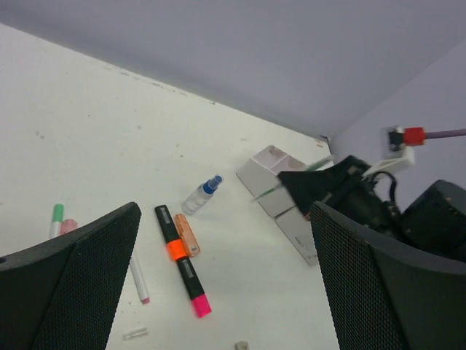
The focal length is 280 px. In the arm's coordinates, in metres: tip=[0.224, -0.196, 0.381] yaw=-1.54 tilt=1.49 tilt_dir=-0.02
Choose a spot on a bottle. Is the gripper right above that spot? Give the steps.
Bottle: at (202, 195)
Where the gripper would land: (100, 326)
Offset right in the picture ≈ 0.107 m
Offset up in the picture ≈ 0.209 m
Picture right, in the arm's axes = (cos(yaw), sin(yaw)) = (cos(-1.54), sin(-1.54)) = (0.031, -1.000)
Picture up, in the arm's axes = (-sin(yaw), cos(yaw)) = (1.000, 0.031)
Move = offset right × picture right + offset up × picture up = 0.107 × (0.031, -1.000) + 0.209 × (1.000, 0.031) = (0.212, -0.101) m
Target = tip + move = (0.224, -0.196) + (0.212, -0.101) = (0.436, -0.297) m
Distance to move = √(0.212² + (-0.101)²) = 0.235 m
Lined up (within 0.02 m)? 0.235 ≥ 0.02, so no
